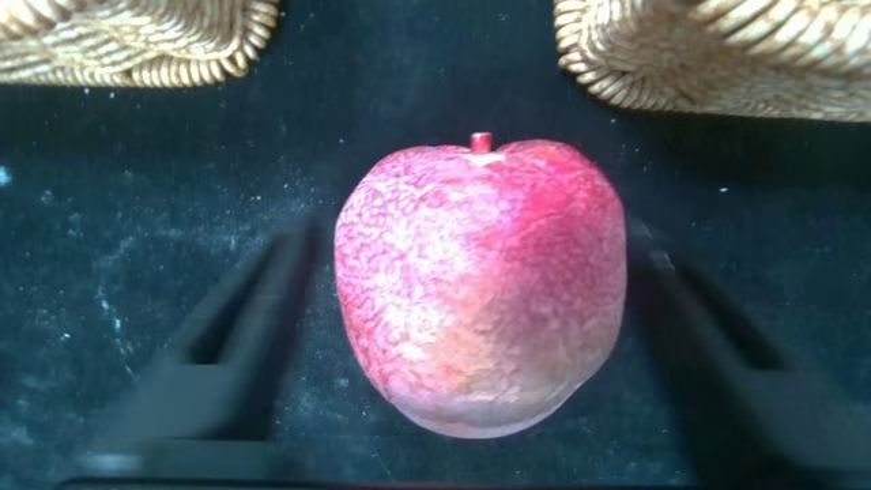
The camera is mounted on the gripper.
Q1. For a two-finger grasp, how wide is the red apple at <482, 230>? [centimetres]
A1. Roughly 6.3 cm.

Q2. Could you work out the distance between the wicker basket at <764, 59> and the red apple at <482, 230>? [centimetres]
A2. Roughly 4.9 cm.

